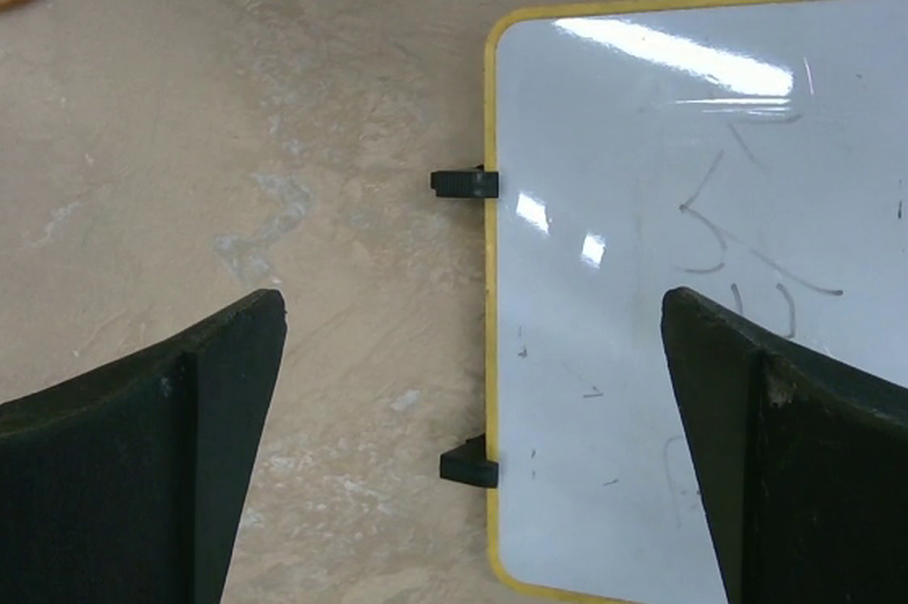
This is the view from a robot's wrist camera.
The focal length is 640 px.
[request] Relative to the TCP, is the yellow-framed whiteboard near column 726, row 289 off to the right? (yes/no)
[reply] Yes
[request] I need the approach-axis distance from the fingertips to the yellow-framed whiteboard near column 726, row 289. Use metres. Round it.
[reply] 0.08m
